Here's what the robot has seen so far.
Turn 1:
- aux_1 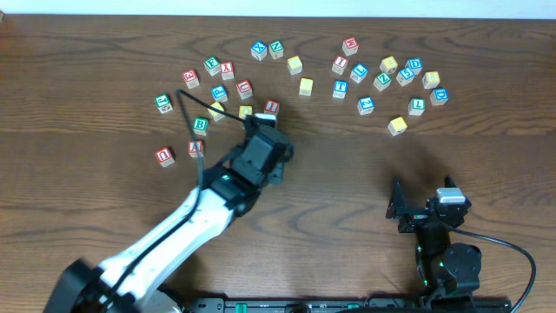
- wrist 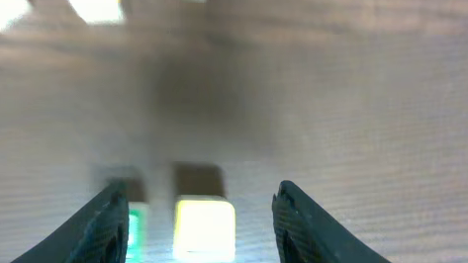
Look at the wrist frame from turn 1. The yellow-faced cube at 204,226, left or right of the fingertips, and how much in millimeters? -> right: 4
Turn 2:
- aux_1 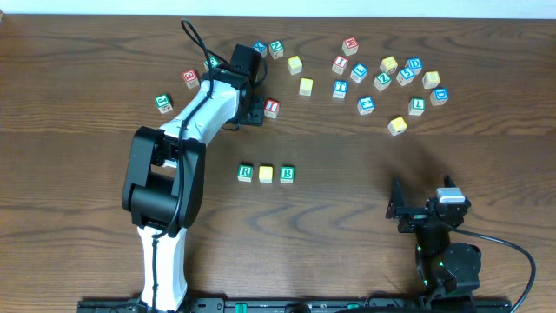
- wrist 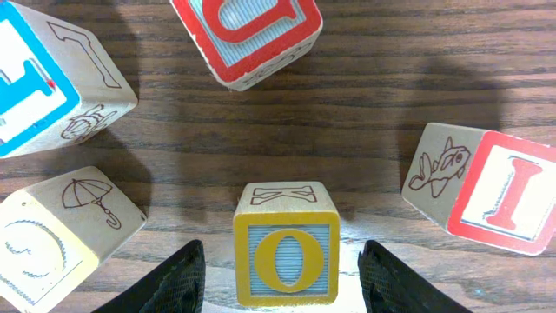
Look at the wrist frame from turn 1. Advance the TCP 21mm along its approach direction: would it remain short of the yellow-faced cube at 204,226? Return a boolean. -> True
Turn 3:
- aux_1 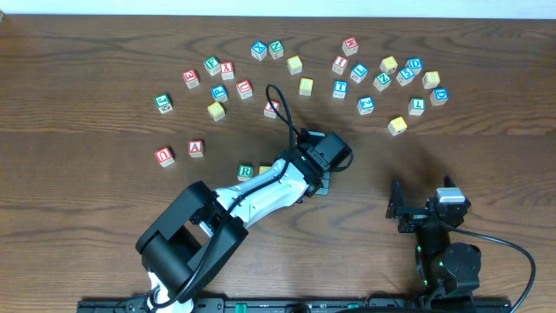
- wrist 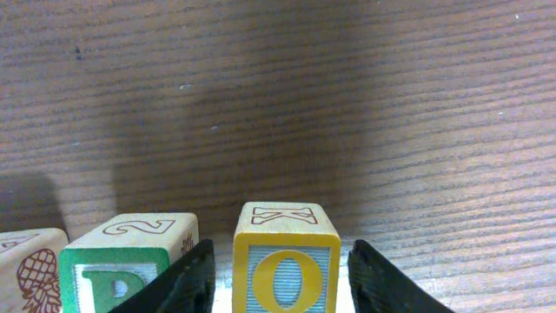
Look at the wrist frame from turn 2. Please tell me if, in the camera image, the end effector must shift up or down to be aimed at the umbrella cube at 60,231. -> up
